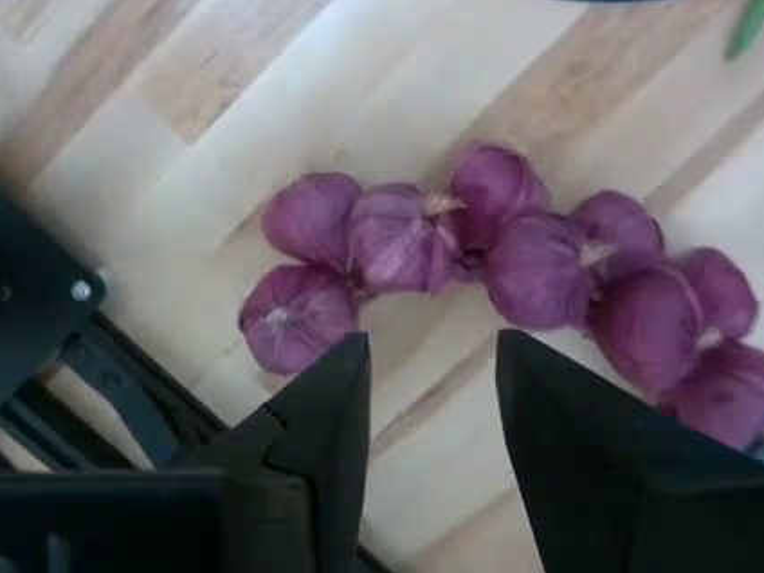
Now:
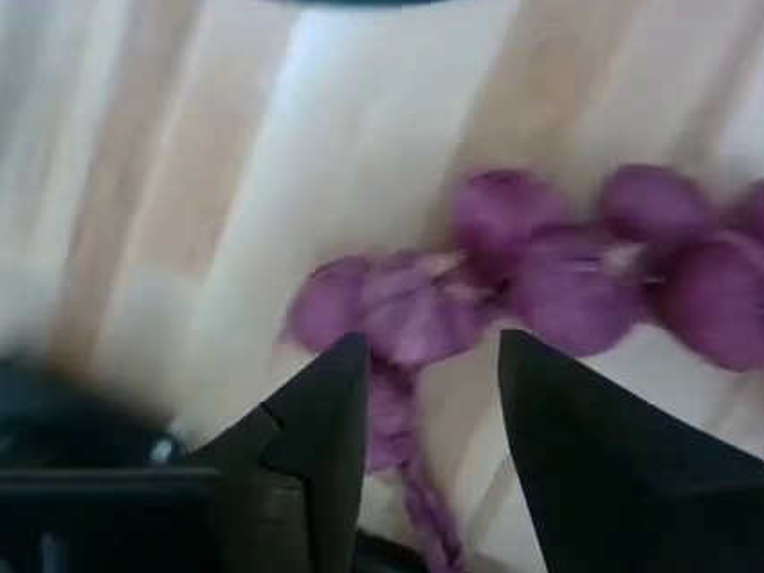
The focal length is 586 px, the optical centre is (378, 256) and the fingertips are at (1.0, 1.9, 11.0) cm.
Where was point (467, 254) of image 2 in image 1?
[465, 205]
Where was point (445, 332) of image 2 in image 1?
[421, 264]
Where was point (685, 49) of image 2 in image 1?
[686, 118]
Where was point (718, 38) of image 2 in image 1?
[712, 121]
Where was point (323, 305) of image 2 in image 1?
[312, 203]
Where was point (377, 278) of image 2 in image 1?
[376, 194]
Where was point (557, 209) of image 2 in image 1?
[543, 203]
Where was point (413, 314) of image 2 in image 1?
[399, 237]
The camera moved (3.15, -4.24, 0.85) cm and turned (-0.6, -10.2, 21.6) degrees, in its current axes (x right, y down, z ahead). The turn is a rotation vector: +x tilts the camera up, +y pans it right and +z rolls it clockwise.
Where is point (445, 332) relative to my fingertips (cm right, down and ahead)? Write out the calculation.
Same point in image 1: (421, 264)
Lens distortion: small
Corrected for the turn = (421, 264) rotated by (0.6, 10.2, -21.6) degrees = (525, 221)
Shift in y = 221 − 332 = -111 px
Pixels from centre = 221 − 256 = -35 px
Depth = (focal length × move down − pixels from centre × move ahead) ÷ shift = (586 × (-4.24) − (-35) × 0.85) ÷ (-111) = (-2484.64 − (-29.75)) ÷ (-111) = -2454.89 ÷ (-111) = 22.1 cm
Right of the camera = (x − centre x) × depth ÷ focal length = (445 − 378) × 22.1 ÷ 586 = 2.5 cm
Down from the camera = (y − centre y) × depth ÷ focal length = (332 − 256) × 22.1 ÷ 586 = 2.9 cm
Offset = (right, down, depth) − fingertips = (2.5, 2.9, 22.1) − (1.0, 1.9, 11.0) = (1.5, 1.0, 11.1) cm
Between the fingers? no
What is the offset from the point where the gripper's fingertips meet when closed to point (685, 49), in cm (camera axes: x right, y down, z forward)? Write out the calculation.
Same point in image 1: (686, 118)
Lens distortion: small
Corrected for the turn = (686, 118) rotated by (0.6, 10.2, -21.6) degrees = (747, -40)
Shift in y = -40 − 49 = -89 px
Pixels from centre = -40 − 256 = -296 px
Depth = (focal length × move down − pixels from centre × move ahead) ÷ shift = (586 × (-4.24) − (-296) × 0.85) ÷ (-89) = (-2484.64 − (-251.6)) ÷ (-89) = -2233.04 ÷ (-89) = 25.1 cm
Right of the camera ≈ 13.3 cm
Down from the camera ≈ -9.0 cm
Offset = (right, down, depth) − fingertips = (13.3, -9.0, 25.1) − (1.0, 1.9, 11.0) = (12.3, -10.9, 14.1) cm
Between the fingers? no
